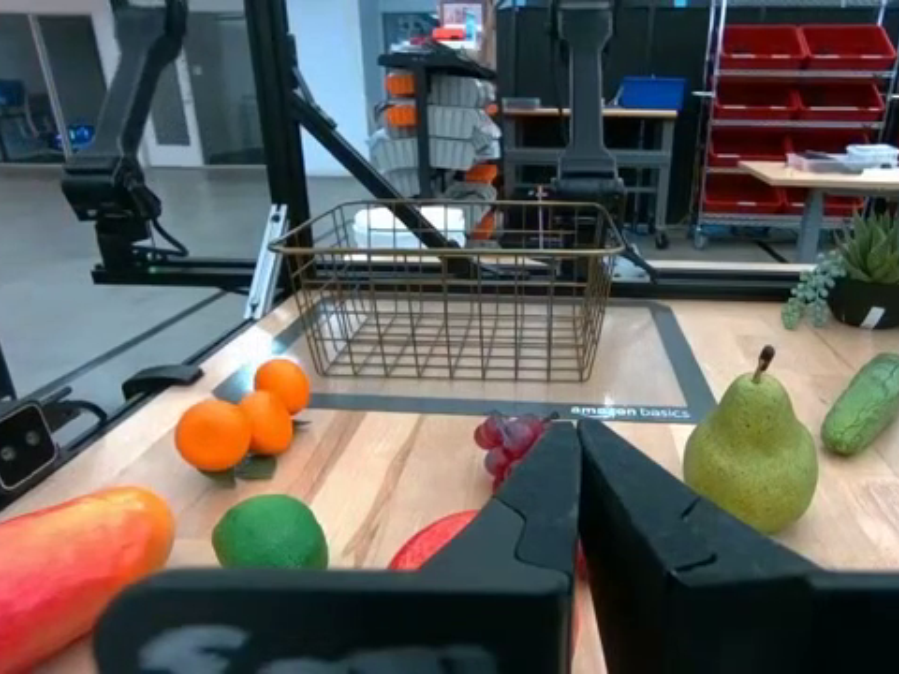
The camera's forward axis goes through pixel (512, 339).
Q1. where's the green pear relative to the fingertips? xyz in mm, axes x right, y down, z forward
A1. (115, 49, 211)

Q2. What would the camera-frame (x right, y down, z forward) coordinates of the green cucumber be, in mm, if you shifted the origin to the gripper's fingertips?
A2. (241, 30, 317)

